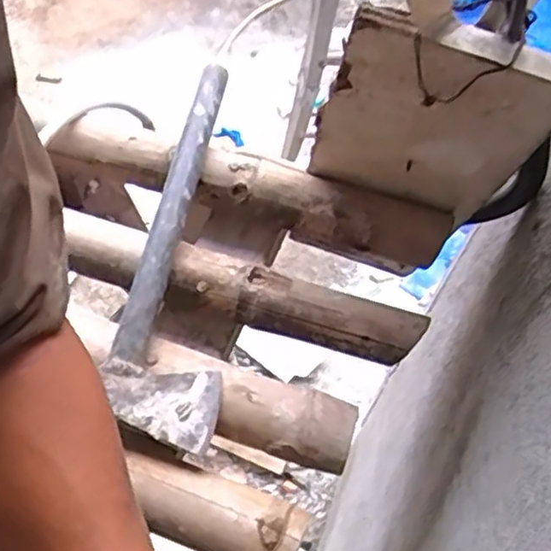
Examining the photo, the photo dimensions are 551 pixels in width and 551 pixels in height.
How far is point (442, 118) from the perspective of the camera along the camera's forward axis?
0.41m

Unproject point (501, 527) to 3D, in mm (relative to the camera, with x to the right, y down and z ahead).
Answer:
(122, 135, 363)

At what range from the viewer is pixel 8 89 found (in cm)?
26.3

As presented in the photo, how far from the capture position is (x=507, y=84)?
36.6 centimetres

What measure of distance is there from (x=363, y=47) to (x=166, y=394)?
0.24 meters

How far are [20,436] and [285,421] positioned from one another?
0.576 ft

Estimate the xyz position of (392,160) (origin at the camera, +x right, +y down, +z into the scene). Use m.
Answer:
(0.083, -0.081, 0.477)

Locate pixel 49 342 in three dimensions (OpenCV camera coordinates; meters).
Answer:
(-0.107, 0.032, 0.331)

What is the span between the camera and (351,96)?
0.42 meters

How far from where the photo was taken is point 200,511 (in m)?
0.41

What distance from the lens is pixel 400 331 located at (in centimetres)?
47.0

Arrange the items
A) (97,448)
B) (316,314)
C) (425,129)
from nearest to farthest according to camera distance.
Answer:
1. (97,448)
2. (425,129)
3. (316,314)

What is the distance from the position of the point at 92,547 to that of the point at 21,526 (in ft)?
0.11

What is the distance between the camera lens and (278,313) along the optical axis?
474 millimetres

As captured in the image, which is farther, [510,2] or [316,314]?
[316,314]

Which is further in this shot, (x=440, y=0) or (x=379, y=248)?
(x=379, y=248)

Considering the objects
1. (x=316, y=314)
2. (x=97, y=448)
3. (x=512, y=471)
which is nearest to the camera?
(x=97, y=448)

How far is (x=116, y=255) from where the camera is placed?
489mm

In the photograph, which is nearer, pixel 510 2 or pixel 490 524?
pixel 510 2

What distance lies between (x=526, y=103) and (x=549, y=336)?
0.13 meters

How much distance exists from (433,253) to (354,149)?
9.7 cm

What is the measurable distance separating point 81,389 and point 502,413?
0.838 ft

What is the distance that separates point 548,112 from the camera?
378mm
